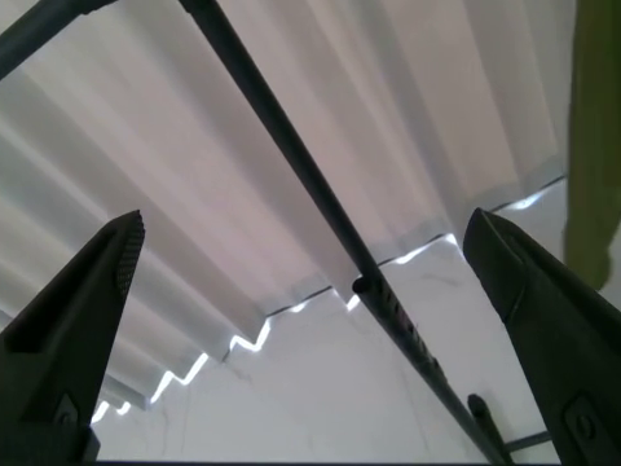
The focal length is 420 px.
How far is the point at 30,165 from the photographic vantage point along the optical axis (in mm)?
1012

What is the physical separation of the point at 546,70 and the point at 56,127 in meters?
1.23

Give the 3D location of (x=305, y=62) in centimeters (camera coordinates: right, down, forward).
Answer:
(-1.3, -40.6, 100.5)

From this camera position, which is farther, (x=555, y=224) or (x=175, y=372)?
(x=175, y=372)

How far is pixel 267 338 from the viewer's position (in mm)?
1533

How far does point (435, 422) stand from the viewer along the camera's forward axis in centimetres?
107.1

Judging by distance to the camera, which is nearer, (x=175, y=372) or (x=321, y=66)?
(x=321, y=66)

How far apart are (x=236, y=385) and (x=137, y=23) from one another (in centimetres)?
115.3

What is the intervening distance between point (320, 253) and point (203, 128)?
0.54 m

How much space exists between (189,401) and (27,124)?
107.1 centimetres

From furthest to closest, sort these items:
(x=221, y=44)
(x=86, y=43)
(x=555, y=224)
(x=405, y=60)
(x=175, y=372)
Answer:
(x=175, y=372)
(x=555, y=224)
(x=405, y=60)
(x=86, y=43)
(x=221, y=44)

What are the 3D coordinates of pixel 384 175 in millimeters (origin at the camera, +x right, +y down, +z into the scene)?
(214, -168, 1255)

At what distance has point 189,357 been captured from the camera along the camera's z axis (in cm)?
155.2

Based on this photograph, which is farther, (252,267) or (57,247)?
(252,267)

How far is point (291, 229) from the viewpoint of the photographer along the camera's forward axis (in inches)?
49.66

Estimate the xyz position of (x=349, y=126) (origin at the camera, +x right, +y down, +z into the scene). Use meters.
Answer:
(0.102, -0.284, 1.135)

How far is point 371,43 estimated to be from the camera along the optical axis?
99.4 centimetres

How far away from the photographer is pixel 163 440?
143.9 cm

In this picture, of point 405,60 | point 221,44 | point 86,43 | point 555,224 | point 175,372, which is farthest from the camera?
point 175,372

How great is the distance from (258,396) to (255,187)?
708 mm

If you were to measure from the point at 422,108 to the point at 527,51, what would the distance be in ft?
0.89

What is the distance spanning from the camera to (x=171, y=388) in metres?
1.59

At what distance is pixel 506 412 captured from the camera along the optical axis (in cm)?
101.1
